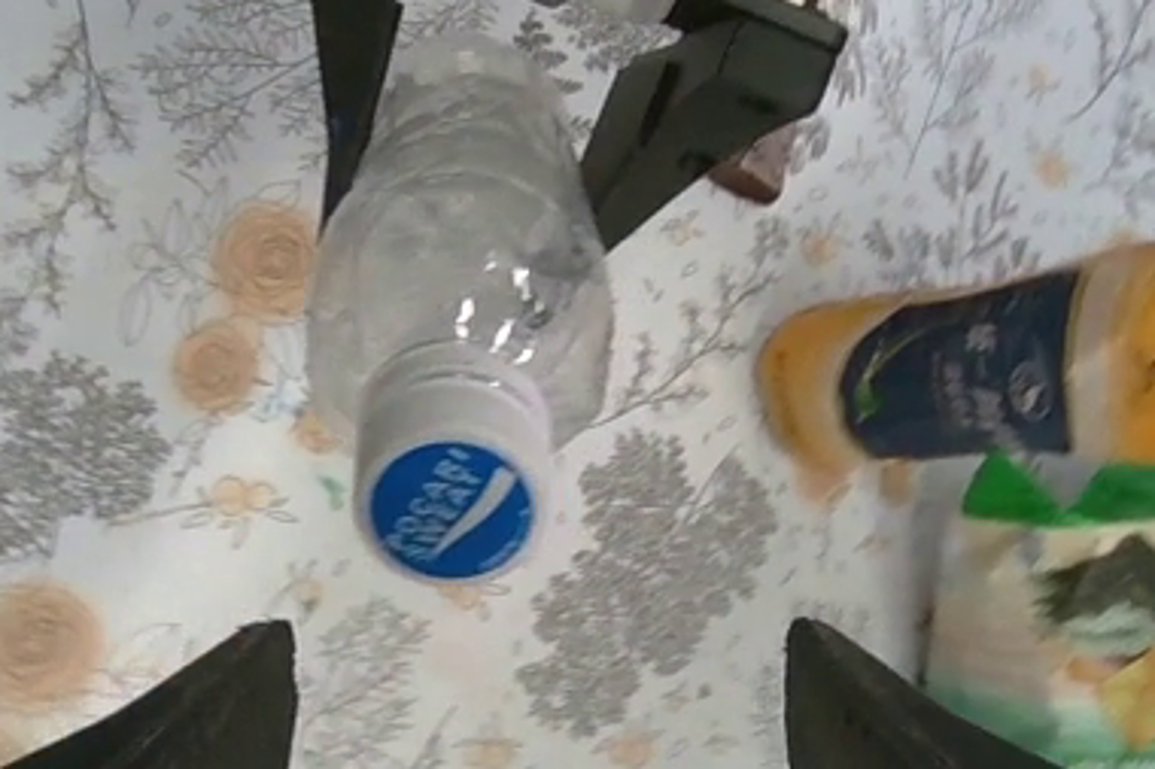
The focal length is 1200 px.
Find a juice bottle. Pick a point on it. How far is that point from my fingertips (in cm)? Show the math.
Where the fingertips would meet: at (537, 650), depth ≈ 14.9 cm
Juice bottle: at (1138, 354), depth ≈ 32.6 cm
Ahead = object depth − fingertip depth = 32.6 − 14.9 = 17.7 cm
Right of the fingertips ≈ 16.4 cm
Down from the fingertips ≈ -5.8 cm
Straight-line distance = √(ahead² + right² + down²) = √(17.7² + 16.4² + (-5.8)²) = 24.8 cm
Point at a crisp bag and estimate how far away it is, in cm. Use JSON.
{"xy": [1089, 621], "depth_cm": 43.3}
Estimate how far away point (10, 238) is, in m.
0.37
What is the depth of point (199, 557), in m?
0.39
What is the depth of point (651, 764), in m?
0.47
